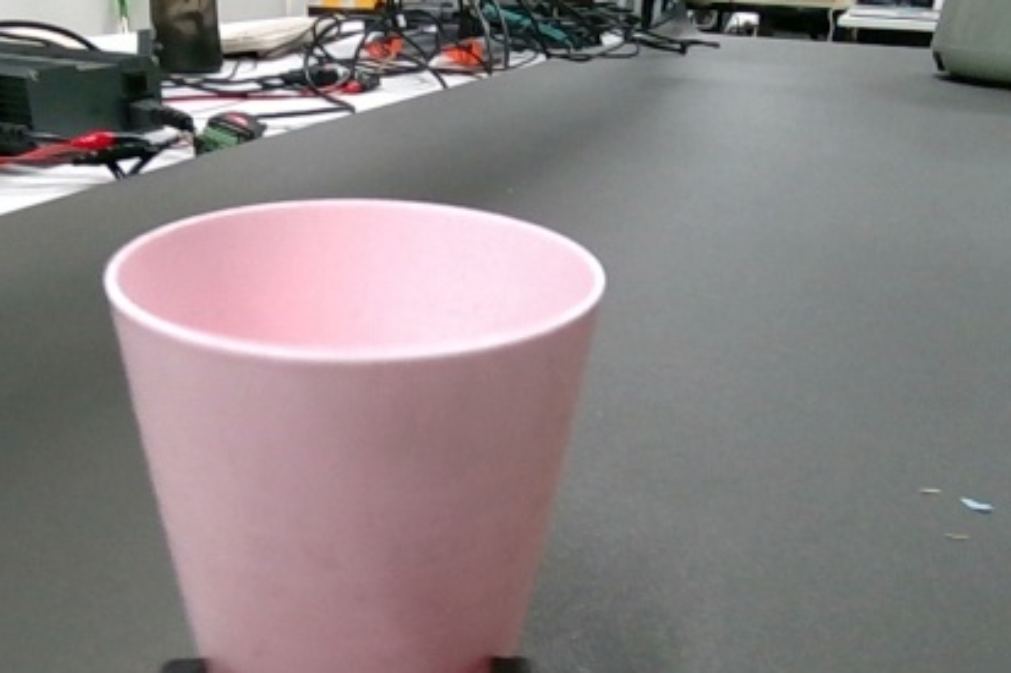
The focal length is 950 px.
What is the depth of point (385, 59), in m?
1.174
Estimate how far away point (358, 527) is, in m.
0.126
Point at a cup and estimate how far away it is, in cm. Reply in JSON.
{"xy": [358, 368], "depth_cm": 11.3}
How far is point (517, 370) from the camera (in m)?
0.123
